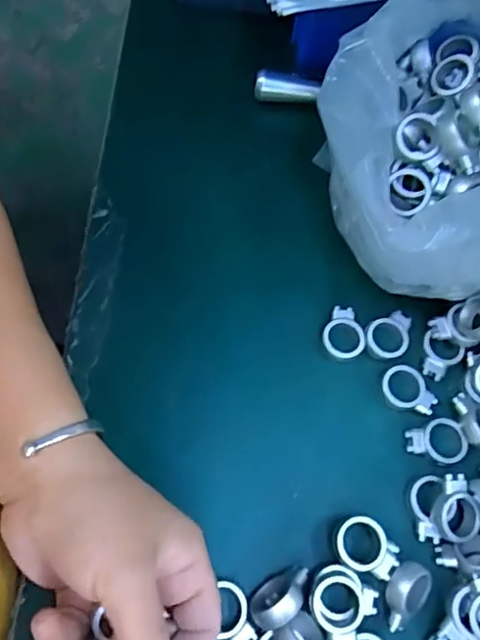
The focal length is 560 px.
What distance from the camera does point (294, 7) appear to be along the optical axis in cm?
31.8

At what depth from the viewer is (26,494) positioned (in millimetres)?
240

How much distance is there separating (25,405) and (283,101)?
0.278 m

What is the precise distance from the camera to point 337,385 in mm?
345

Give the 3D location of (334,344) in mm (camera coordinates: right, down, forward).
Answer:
(57, 14, 339)

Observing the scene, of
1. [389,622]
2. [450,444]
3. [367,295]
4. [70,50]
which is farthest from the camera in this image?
[70,50]

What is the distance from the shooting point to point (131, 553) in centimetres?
22.1

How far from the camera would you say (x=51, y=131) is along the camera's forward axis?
1479 millimetres

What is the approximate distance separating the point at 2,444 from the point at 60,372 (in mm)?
42

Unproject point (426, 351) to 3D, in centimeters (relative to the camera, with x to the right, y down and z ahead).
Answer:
(11.3, 1.9, 34.4)

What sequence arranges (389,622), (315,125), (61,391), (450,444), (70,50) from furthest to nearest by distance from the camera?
(70,50) > (315,125) > (450,444) > (389,622) > (61,391)

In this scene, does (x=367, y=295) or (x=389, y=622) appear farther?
(x=367, y=295)

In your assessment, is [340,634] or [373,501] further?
[373,501]

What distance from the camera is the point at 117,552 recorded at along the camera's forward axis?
0.722ft

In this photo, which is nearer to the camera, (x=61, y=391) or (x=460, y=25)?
(x=61, y=391)

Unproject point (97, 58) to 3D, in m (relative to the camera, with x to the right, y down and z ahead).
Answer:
(-0.356, -0.655, 1.371)

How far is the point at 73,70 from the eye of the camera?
56.73 inches

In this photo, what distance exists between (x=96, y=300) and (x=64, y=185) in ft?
3.933

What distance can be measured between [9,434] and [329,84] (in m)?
0.234

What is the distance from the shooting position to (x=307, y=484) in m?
0.318

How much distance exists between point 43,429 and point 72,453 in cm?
1.7

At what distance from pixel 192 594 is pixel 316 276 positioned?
205 millimetres

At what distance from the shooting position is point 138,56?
1.375ft
